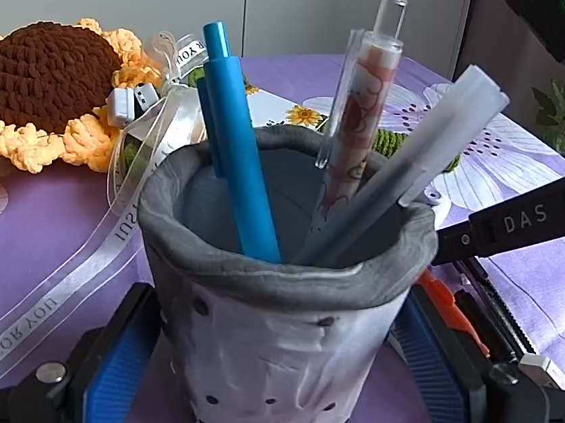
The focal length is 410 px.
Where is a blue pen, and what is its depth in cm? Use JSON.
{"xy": [230, 135], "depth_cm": 10.5}
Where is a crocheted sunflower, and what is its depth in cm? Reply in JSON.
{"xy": [28, 98], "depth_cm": 23.1}
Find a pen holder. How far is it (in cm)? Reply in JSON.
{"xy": [275, 347], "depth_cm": 8.3}
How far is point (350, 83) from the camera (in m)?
0.10
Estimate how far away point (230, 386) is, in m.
0.10
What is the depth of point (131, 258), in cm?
20.3
